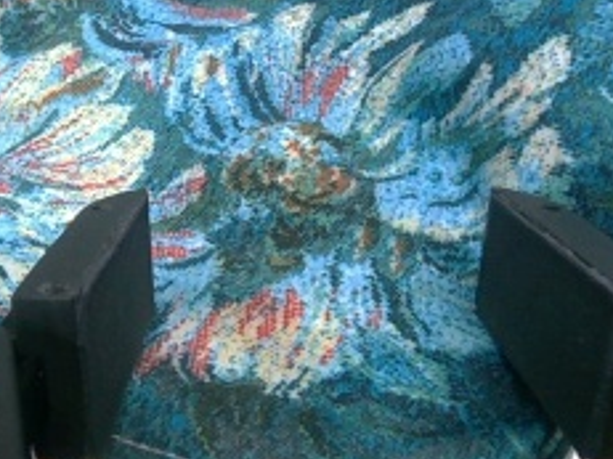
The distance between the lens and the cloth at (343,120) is 12.9 centimetres.
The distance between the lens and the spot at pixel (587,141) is 10.0 centimetres.
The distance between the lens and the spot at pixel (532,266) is 7.7 centimetres.
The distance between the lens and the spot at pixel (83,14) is 13.8 centimetres.
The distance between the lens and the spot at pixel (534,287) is 7.7 centimetres.
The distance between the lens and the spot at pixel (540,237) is 7.5 centimetres.
